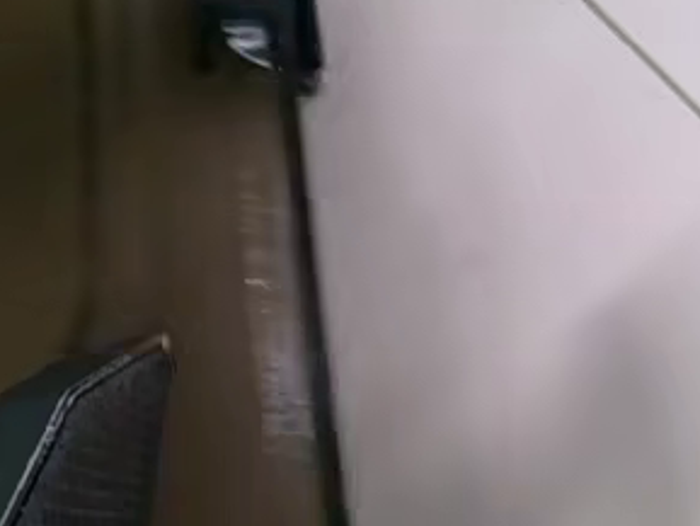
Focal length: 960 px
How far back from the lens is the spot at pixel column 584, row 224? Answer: 159 mm
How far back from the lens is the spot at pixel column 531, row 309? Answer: 146 mm
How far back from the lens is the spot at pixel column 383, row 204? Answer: 143 mm
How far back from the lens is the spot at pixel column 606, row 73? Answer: 178 mm
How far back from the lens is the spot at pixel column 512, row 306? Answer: 145 mm
